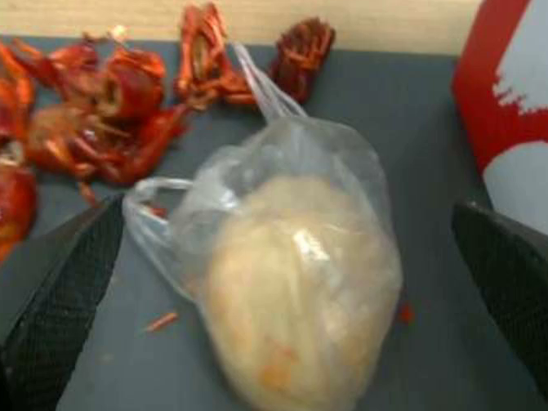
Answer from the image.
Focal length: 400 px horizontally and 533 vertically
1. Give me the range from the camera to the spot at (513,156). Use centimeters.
18.8
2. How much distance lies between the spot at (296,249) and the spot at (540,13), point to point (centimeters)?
12.7
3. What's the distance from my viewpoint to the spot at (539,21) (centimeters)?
16.8
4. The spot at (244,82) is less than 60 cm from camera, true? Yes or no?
Yes.
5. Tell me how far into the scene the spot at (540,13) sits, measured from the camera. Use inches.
6.6
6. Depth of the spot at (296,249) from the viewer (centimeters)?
14.6
